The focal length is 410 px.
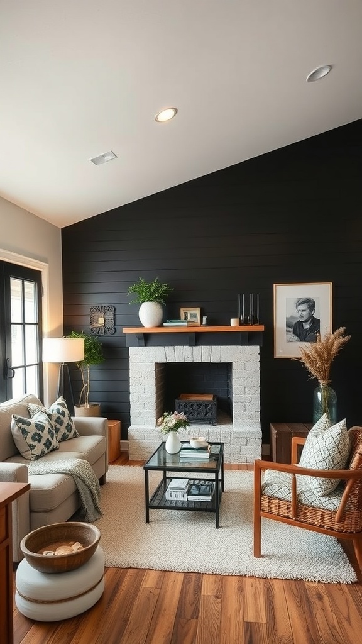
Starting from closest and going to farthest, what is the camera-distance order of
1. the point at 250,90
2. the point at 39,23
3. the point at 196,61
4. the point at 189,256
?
the point at 39,23 < the point at 196,61 < the point at 250,90 < the point at 189,256

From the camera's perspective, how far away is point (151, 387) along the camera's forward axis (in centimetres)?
461

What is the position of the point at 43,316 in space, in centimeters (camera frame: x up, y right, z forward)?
(7, -157, 462)

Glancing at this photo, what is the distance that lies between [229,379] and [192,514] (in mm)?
1961

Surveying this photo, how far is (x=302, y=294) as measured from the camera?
15.0ft

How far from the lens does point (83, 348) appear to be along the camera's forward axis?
4.41 meters

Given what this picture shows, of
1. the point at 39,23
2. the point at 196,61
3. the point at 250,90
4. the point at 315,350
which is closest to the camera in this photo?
the point at 39,23

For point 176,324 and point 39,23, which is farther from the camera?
point 176,324

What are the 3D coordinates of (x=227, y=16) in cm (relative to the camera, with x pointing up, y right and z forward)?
(186, 28, 247)

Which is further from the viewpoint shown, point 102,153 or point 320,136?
point 320,136

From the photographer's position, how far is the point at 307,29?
2809 millimetres

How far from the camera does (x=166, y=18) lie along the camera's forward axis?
2.31 metres

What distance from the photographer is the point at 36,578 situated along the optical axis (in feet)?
6.75

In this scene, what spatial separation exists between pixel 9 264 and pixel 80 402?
1.89 meters

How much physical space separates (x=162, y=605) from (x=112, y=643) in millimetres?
339

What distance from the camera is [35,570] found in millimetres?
2119

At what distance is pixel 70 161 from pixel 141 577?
326 centimetres

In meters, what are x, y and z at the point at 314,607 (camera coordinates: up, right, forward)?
(-1.49, 0.70, 2.11)

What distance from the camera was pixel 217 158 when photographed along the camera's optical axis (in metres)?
4.42

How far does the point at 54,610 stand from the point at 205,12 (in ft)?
11.0

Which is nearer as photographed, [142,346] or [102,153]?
[102,153]

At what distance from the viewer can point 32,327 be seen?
175 inches

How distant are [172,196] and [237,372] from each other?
7.24 ft
